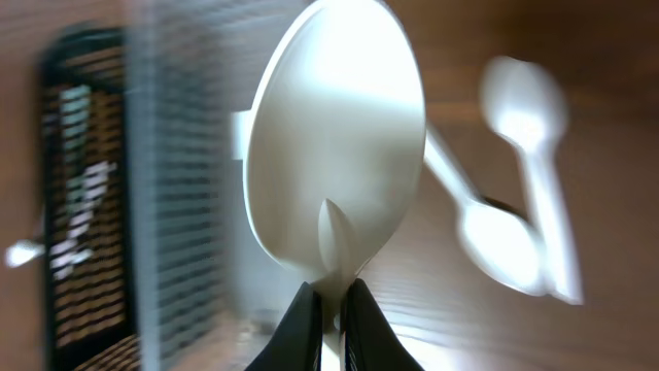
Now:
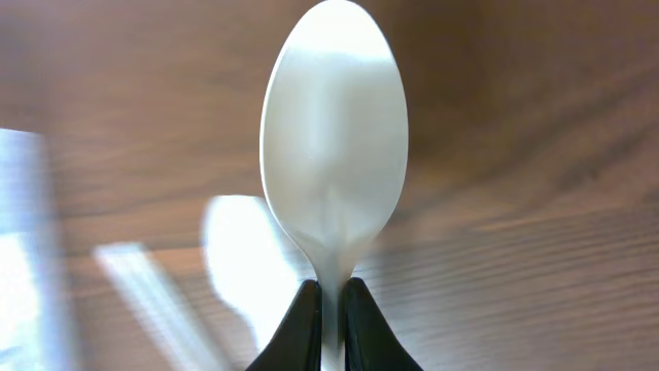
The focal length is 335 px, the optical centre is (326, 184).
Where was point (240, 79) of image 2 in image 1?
out of view
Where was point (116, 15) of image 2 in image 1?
out of view
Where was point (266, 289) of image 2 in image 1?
[531, 132]
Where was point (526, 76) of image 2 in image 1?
out of view
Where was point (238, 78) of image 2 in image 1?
out of view
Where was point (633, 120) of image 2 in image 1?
out of view
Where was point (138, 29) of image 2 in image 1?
out of view
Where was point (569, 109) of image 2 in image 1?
out of view
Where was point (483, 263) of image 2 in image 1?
out of view
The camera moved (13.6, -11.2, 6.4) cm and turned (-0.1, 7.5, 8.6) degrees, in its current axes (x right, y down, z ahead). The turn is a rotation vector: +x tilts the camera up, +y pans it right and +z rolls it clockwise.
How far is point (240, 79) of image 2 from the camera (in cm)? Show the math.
In image 1: out of view, so can't triangulate
Estimated depth: about 17.6 cm
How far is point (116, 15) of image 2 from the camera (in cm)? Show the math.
In image 1: out of view, so can't triangulate
Estimated depth: about 19.2 cm
